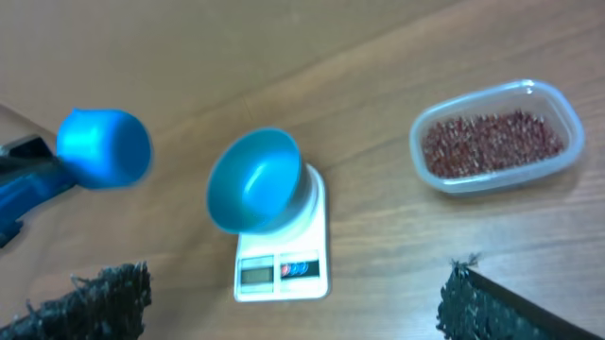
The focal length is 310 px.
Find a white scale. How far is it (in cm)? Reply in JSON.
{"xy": [282, 256], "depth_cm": 45.3}
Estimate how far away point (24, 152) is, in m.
0.329
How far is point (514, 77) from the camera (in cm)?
43.2
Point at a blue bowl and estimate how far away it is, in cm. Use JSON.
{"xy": [257, 183], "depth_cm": 52.1}
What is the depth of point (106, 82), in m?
0.737
